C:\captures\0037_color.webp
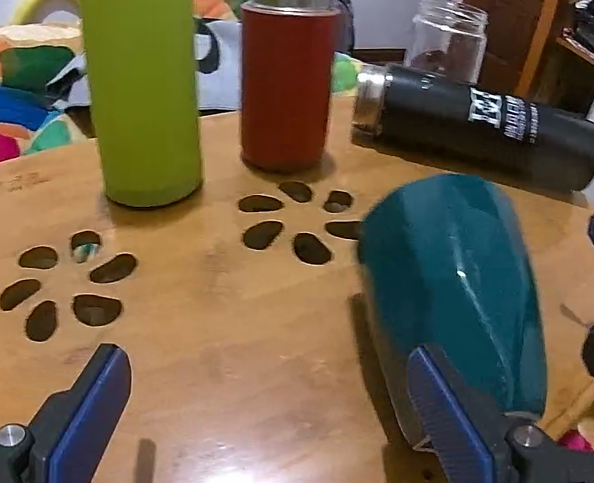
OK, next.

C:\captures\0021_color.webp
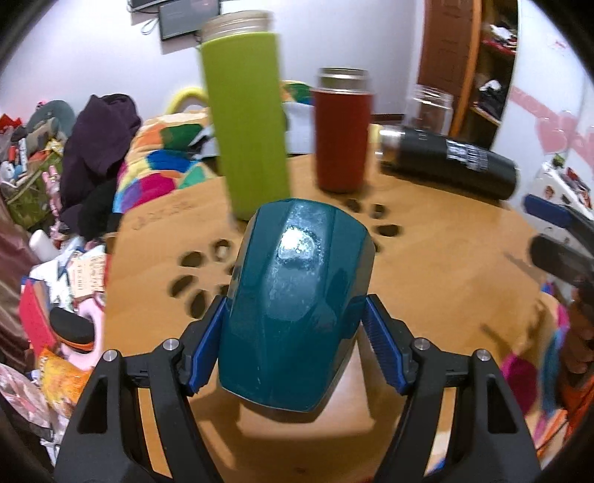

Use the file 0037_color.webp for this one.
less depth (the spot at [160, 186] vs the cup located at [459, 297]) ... The cup located at [459, 297].
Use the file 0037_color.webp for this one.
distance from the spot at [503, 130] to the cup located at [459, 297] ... 21.3 centimetres.
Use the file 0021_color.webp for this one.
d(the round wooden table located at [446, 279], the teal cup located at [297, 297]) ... 14.1 centimetres.
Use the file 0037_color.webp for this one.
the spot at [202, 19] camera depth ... 57.3 centimetres.
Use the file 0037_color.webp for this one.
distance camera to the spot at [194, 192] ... 25.8 centimetres.
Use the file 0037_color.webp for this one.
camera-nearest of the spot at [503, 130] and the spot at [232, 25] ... The spot at [503, 130].
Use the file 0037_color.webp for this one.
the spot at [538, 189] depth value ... 30.9 centimetres.
